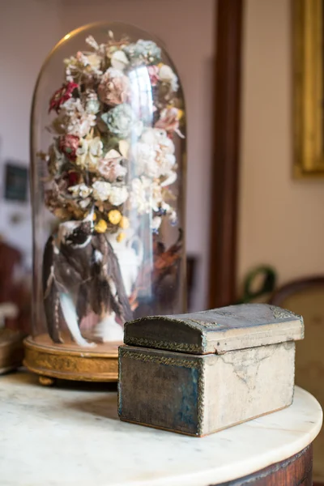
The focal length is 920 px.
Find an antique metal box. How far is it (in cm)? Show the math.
Pixel: (207, 367)
Endpoints: (118, 390), (301, 338)
Size in the image = sqrt((301 - 118)^2 + (390 - 338)^2) = 190 px
True size: about 23.6 cm
Depth = focal length * true size / size in the image = 920 * 23.6 / 190 = 114.3 cm
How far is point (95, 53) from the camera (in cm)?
139.3
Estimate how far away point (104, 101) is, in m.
1.35
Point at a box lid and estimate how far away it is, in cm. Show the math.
Pixel: (216, 330)
Endpoints: (124, 336), (302, 323)
Size in the image = sqrt((302 - 124)^2 + (336 - 323)^2) = 178 px
True size: about 22.3 cm
Depth = focal length * true size / size in the image = 920 * 22.3 / 178 = 115.3 cm
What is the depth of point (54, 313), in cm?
136.8
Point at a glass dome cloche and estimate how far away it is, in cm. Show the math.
Pixel: (105, 198)
Endpoints: (88, 378), (120, 23)
Size in the image = sqrt((120 - 88)^2 + (378 - 23)^2) = 356 px
True size: about 53.3 cm
Depth = focal length * true size / size in the image = 920 * 53.3 / 356 = 137.7 cm
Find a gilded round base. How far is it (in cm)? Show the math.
Pixel: (70, 360)
Endpoints: (25, 356), (117, 365)
Size in the image = sqrt((117 - 25)^2 + (365 - 356)^2) = 92 px
True size: about 13.2 cm
Depth = focal length * true size / size in the image = 920 * 13.2 / 92 = 132.0 cm
